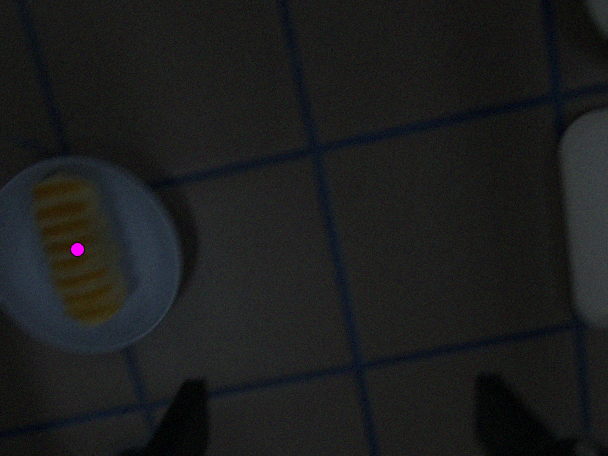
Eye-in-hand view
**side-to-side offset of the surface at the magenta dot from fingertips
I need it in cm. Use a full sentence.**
Seen from the wrist camera, the surface at the magenta dot is offset from the fingertips by 23.0 centimeters left.

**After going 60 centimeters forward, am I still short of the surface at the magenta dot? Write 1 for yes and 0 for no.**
0

